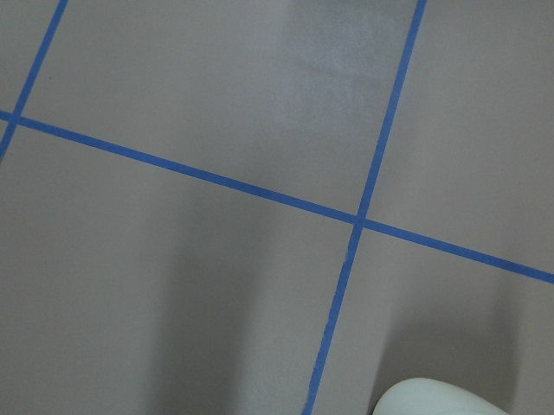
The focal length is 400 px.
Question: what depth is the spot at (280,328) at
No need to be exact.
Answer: 42 centimeters

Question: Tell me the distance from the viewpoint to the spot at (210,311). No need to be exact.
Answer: 42 centimeters

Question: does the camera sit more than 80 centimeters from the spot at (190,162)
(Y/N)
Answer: N

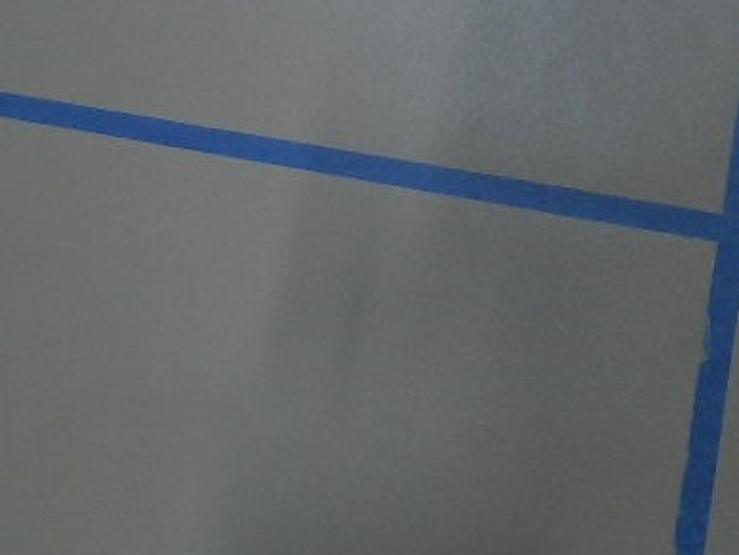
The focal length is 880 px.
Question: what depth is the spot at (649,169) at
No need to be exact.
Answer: 31 centimeters

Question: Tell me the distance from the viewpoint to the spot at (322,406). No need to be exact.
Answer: 31 centimeters

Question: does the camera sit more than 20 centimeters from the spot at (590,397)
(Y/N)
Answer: Y

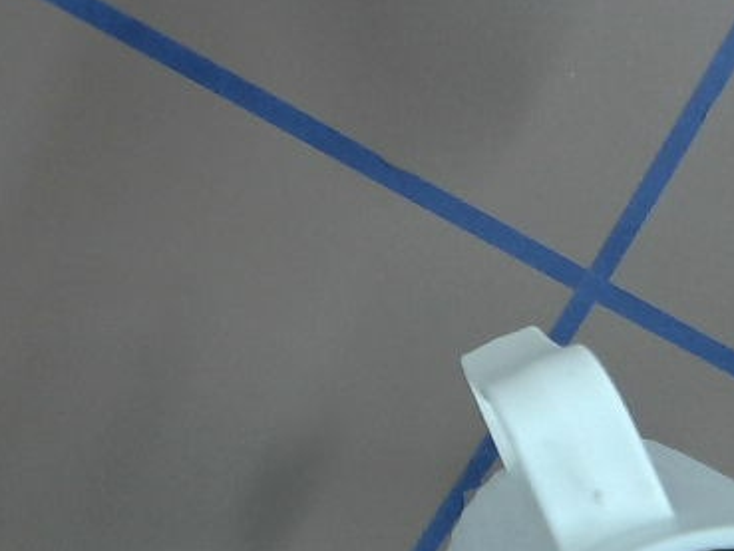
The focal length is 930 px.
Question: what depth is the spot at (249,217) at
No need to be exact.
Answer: 36 centimeters

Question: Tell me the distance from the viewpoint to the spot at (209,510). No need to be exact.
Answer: 39 centimeters

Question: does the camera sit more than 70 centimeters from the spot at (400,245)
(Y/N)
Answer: N

